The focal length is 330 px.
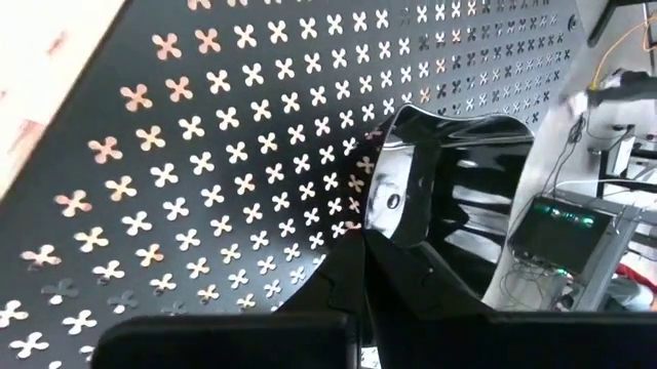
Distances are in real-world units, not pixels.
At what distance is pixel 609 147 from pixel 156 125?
3748 mm

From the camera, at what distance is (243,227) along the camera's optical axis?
114 millimetres

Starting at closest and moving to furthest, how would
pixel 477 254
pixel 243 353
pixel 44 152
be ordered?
pixel 243 353 → pixel 44 152 → pixel 477 254

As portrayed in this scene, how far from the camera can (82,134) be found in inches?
3.22

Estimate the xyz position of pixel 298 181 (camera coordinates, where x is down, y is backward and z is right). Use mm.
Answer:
(-1, -123, -13)

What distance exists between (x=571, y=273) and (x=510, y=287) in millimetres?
448

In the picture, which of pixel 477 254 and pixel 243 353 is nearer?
pixel 243 353

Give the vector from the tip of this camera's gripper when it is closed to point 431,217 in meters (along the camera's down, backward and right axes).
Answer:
(-0.002, -0.058, 0.038)

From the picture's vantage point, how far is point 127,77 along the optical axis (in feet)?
0.276

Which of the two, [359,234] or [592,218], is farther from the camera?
[592,218]

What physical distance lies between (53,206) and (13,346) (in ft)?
0.125

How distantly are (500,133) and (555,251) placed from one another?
8.557ft

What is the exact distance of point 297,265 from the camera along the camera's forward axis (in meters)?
0.132

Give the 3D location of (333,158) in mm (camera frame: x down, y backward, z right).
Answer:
(-10, -129, -1)

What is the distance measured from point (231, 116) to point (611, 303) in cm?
357.3

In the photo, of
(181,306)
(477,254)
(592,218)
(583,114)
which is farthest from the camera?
(583,114)

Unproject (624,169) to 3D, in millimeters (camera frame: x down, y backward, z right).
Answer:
(-128, -2879, 2534)

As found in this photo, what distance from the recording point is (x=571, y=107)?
2.444 meters

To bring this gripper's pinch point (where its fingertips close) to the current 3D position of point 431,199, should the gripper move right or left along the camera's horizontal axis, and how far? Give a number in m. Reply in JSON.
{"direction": "right", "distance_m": 0.038}

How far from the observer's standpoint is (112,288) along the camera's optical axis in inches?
3.71

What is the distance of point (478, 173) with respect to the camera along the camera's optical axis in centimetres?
15.6

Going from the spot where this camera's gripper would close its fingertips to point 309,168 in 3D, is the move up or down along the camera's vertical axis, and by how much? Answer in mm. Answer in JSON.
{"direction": "up", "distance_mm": 24}

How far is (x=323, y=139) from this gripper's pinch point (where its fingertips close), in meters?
0.041

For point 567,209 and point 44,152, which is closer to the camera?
point 44,152

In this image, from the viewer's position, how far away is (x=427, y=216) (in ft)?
0.547

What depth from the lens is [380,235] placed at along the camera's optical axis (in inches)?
3.89

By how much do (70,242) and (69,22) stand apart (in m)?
0.153
